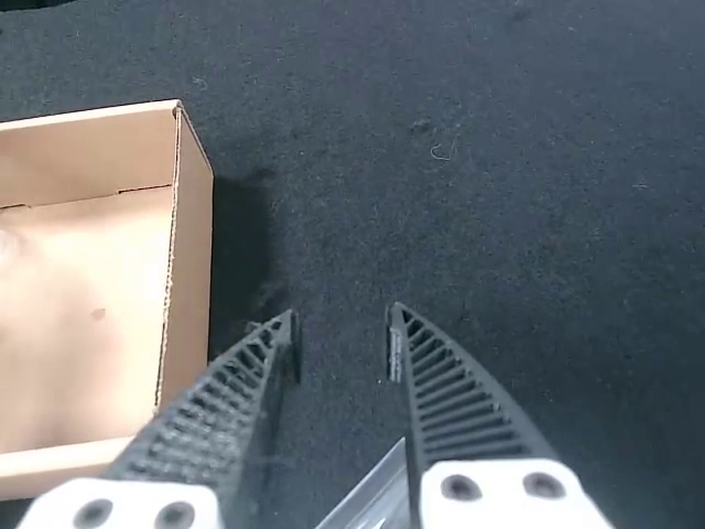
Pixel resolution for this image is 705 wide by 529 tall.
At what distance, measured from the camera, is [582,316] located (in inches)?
8.10

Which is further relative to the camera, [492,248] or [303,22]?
[303,22]

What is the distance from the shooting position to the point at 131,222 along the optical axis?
25.3 cm

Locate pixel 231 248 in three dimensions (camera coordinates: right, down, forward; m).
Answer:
(-0.056, -0.005, 0.243)

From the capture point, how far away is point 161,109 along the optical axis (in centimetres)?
22.2

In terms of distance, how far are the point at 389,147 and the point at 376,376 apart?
12.2 centimetres

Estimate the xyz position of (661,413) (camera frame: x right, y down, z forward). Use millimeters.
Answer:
(116, 57, 184)

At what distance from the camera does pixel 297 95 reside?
0.947 feet

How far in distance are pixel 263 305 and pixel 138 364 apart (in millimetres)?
58

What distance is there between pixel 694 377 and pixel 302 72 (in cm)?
24.7

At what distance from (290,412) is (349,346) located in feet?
0.12

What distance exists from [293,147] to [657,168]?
0.587 feet

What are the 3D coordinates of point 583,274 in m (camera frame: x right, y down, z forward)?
(0.101, 0.007, 0.214)

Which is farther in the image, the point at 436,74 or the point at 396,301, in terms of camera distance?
the point at 436,74

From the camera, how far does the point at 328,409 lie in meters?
0.20

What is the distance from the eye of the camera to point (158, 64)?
0.32 m

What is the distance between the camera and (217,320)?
22.4 centimetres

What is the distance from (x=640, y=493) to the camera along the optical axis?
172 millimetres

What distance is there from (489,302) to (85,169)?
0.664 ft

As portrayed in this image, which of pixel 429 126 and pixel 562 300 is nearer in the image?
pixel 562 300

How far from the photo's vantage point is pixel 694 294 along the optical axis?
0.669 feet
